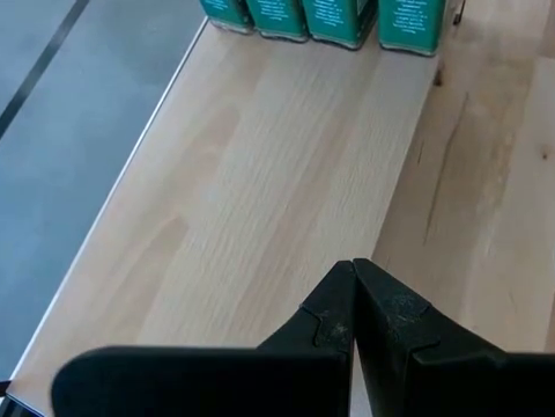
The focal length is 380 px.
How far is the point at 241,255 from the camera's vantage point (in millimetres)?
247

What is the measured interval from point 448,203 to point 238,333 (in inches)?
6.77

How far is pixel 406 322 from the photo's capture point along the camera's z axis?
0.214 feet

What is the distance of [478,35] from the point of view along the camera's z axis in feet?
0.999

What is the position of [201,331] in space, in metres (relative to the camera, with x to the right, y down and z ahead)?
(-0.046, 0.077, 0.237)

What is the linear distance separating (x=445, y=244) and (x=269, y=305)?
0.130 m

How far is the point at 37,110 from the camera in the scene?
1.626m

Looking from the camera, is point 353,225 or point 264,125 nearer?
point 353,225

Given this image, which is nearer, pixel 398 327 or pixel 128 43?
pixel 398 327

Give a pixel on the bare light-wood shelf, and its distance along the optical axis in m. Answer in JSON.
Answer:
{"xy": [253, 198], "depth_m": 0.258}

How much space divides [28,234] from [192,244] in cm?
141.4

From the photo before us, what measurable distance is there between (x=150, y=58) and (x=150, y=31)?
145 millimetres

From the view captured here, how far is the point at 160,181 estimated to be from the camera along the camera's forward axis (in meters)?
0.284

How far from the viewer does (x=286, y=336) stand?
0.207 ft

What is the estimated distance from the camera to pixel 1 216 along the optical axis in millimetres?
1472

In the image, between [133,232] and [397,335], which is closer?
[397,335]

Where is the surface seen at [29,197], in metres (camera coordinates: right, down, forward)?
(-0.912, -0.040, 1.468)

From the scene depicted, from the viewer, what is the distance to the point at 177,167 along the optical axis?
0.284 m
